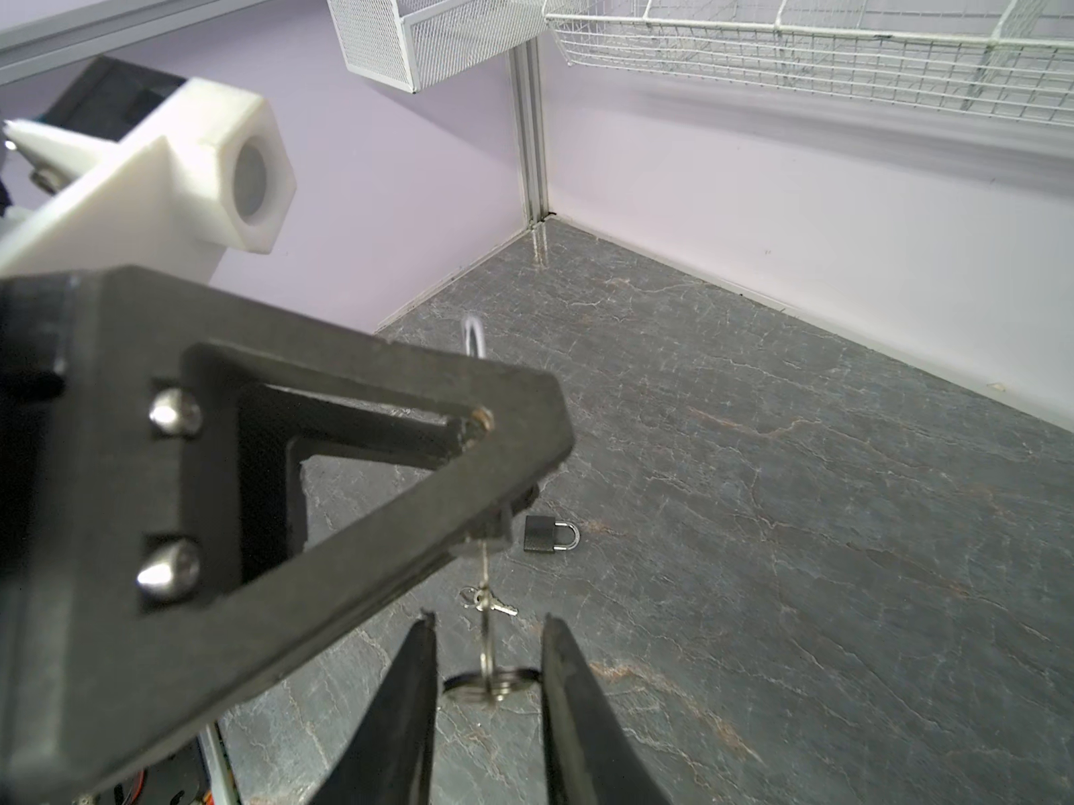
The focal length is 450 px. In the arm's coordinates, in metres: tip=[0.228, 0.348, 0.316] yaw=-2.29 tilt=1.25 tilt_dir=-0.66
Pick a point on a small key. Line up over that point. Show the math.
Small key: pixel (512, 610)
Where the gripper would land: (481, 645)
Offset right in the picture: about -0.027 m (measured parallel to the ground, though from here the point appears right of the landing spot)
Offset up in the picture: about 0.110 m
Picture right, in the arm's axes = (cos(yaw), sin(yaw)) = (cos(-2.29), sin(-2.29)) = (-0.659, -0.752)
Picture up, in the arm's axes = (-sin(yaw), cos(yaw)) = (0.752, -0.659)
Move = offset right * picture right + offset up * picture up = -0.027 * (-0.659, -0.752) + 0.110 * (0.752, -0.659) = (0.101, -0.052) m
Target = tip + move = (0.228, 0.348) + (0.101, -0.052) = (0.329, 0.296) m
Distance to move = sqrt(0.101^2 + (-0.052)^2) = 0.114 m
Lined up already (within 0.02 m)? 0.114 >= 0.02, so no
